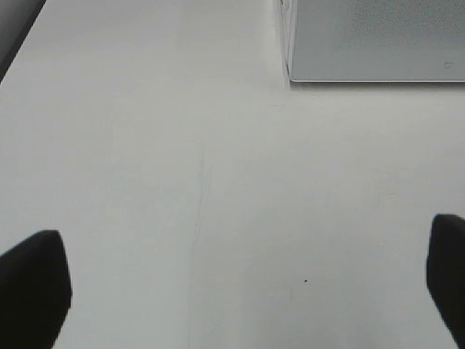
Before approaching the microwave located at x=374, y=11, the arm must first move 12.5 centimetres right and 3.5 centimetres up.
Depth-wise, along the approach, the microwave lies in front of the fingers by 35.7 centimetres.
